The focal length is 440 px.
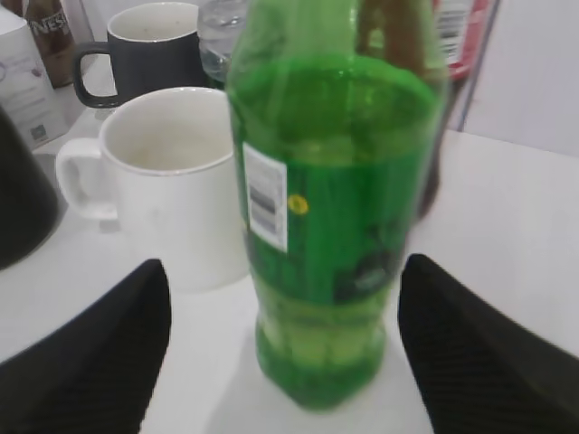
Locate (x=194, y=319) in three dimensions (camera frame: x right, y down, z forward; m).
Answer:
(-0.047, 0.058, 0.217)

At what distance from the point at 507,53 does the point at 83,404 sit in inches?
12.40

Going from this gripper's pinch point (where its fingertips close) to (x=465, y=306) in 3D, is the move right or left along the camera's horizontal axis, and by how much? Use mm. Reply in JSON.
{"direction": "right", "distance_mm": 37}

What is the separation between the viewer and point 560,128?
1.021ft

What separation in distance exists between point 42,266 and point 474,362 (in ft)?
0.79

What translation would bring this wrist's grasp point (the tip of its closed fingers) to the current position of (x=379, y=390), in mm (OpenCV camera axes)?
(39, 56, 70)

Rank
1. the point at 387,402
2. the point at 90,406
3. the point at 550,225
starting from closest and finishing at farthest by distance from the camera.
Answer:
the point at 90,406 < the point at 387,402 < the point at 550,225

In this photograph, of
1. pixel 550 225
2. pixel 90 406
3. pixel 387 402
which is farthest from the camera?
pixel 550 225

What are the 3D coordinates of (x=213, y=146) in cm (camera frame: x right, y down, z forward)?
(-4.4, -3.1, 24.9)

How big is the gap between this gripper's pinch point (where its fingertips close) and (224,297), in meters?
0.11

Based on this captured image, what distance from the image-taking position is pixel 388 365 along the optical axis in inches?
7.82

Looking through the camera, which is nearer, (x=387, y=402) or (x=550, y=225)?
(x=387, y=402)

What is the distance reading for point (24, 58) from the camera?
306mm

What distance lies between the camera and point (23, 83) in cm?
31.3

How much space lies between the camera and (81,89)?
0.35m

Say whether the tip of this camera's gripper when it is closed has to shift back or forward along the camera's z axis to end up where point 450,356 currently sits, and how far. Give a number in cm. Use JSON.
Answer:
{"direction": "back", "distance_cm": 3.0}

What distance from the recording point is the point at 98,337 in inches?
3.22

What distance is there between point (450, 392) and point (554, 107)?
0.28m

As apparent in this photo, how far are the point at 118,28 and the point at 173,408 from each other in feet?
0.88

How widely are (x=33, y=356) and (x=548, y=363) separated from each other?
3.35 inches

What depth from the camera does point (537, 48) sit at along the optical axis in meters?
0.29

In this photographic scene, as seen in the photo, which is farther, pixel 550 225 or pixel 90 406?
pixel 550 225

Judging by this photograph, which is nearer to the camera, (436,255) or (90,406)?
(90,406)

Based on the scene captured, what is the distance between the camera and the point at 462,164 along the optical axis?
0.30 m

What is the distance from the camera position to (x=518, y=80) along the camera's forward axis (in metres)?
0.30

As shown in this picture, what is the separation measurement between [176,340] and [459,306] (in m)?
0.15

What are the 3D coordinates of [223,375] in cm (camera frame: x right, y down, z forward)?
(-3.0, 7.7, 19.7)
